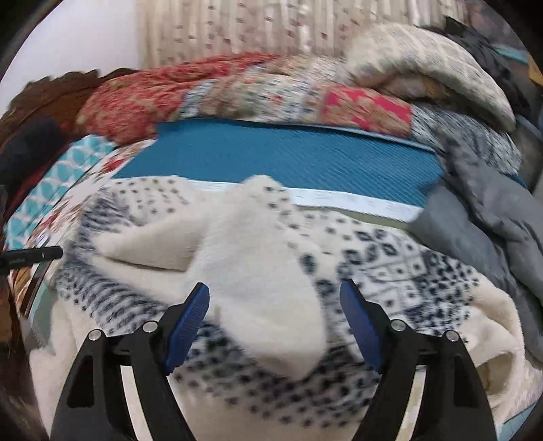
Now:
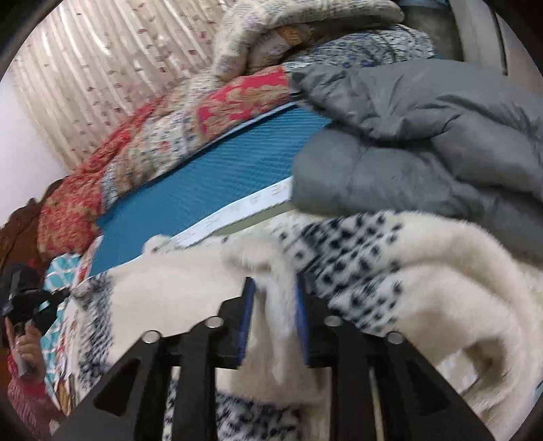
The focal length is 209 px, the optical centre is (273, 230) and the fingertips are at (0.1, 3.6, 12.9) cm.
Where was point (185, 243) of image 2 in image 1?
[294, 200]
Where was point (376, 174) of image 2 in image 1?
[473, 242]
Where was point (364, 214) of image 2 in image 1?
[461, 262]
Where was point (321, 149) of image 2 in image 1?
[445, 203]
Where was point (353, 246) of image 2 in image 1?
[450, 278]
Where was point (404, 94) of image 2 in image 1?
[503, 202]
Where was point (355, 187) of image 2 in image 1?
[460, 243]
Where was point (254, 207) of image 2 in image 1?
[370, 209]
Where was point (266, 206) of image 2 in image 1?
[381, 214]
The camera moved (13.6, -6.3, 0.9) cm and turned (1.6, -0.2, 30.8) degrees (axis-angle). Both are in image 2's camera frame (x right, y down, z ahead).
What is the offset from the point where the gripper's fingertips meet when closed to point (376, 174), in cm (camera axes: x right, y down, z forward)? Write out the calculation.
Match in image 1: (473, 242)
Lens distortion: too large to triangulate
Estimated depth ≈ 16.0 cm
Right of the camera ≈ 9.0 cm
Down from the camera ≈ -4.8 cm
From the fingertips = (right, down, depth) - fingertips = (9.0, -4.8, 16.0) - (0.1, 3.6, 12.9) = (8.9, -8.4, 3.1) cm
Is that point where the fingertips would close? no
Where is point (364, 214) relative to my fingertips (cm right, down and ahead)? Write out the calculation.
Match in image 1: (461, 262)
Lens distortion: too large to triangulate
Estimated depth ≈ 15.8 cm
Right of the camera ≈ 7.5 cm
Down from the camera ≈ -1.3 cm
From the fingertips = (right, down, depth) - fingertips = (7.5, -1.3, 15.8) - (0.1, 3.6, 12.9) = (7.4, -4.9, 2.9) cm
Is that point where the fingertips would close? no
